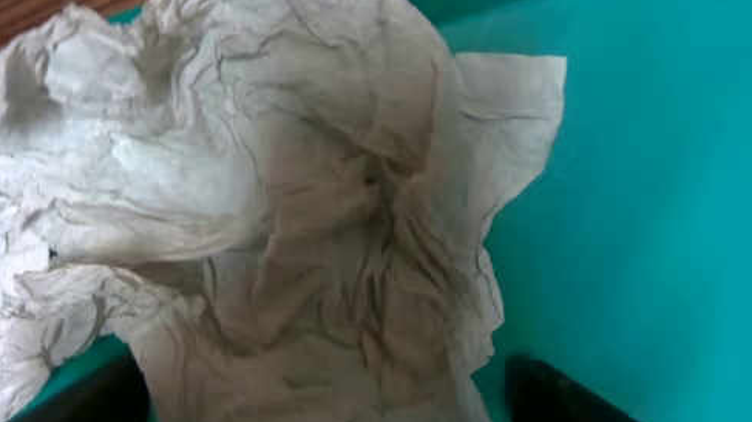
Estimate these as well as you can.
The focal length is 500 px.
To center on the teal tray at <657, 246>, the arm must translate right.
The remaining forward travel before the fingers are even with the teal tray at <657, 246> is 1.2 cm.
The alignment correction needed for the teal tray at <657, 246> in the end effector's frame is 6.3 cm to the right and 2.2 cm up.
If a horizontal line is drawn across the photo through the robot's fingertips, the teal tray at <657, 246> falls above it.
